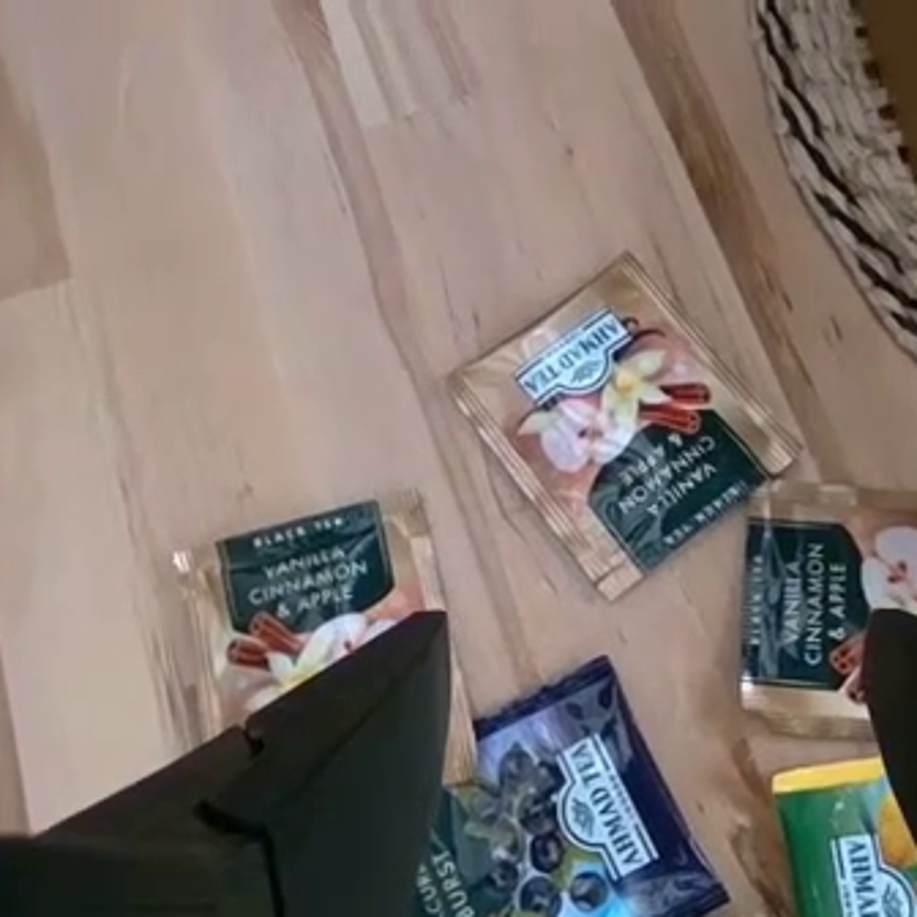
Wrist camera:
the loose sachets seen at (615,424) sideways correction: Left by 4 mm.
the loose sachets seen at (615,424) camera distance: 239 mm.
